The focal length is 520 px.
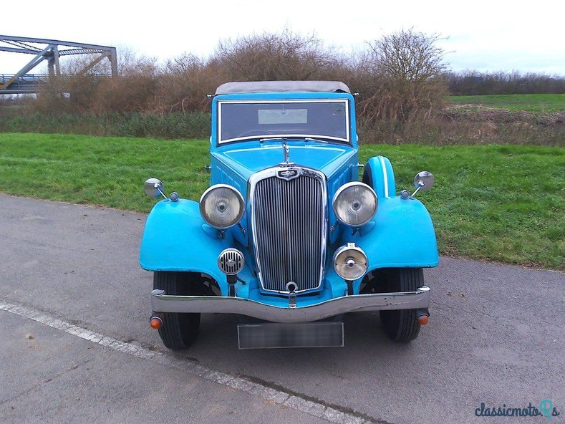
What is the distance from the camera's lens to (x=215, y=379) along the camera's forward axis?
11.3 ft

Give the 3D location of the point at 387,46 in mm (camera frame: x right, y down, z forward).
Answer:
(3715, -5891, 18573)

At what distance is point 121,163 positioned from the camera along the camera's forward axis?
11968mm

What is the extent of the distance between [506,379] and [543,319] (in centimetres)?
113

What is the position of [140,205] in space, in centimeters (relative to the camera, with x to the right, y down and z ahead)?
(-233, -10, 858)

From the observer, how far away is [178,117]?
1747 cm

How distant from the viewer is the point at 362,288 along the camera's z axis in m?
4.09

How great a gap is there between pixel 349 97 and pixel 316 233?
6.59 ft

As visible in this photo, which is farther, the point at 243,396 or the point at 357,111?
the point at 357,111

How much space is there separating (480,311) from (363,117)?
14.1 metres

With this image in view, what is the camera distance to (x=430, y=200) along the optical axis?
779cm

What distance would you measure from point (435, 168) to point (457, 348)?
19.5 feet

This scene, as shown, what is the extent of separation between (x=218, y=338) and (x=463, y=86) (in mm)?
36151

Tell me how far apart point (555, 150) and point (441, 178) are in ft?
10.4

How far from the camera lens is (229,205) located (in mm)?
3617

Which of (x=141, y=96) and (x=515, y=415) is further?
(x=141, y=96)

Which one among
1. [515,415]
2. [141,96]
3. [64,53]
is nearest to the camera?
[515,415]

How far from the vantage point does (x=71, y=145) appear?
14.6m

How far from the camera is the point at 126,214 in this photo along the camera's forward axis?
8.28 metres

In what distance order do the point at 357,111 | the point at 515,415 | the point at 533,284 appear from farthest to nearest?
1. the point at 357,111
2. the point at 533,284
3. the point at 515,415

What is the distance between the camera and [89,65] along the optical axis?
2411cm

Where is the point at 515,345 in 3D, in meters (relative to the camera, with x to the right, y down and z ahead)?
(1.69, 0.97, 3.80)

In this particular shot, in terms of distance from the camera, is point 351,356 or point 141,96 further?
point 141,96
